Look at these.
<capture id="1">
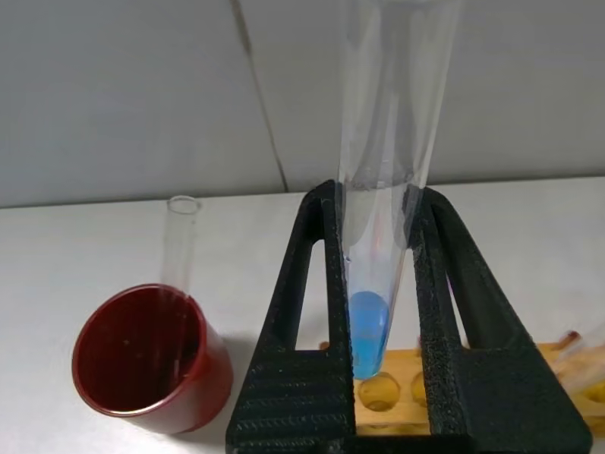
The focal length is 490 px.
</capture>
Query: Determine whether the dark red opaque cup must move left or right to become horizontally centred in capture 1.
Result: right
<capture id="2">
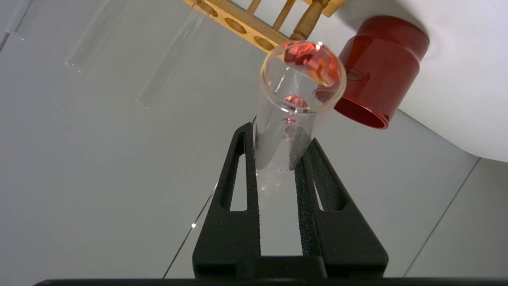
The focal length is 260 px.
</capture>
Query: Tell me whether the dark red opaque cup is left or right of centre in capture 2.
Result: right
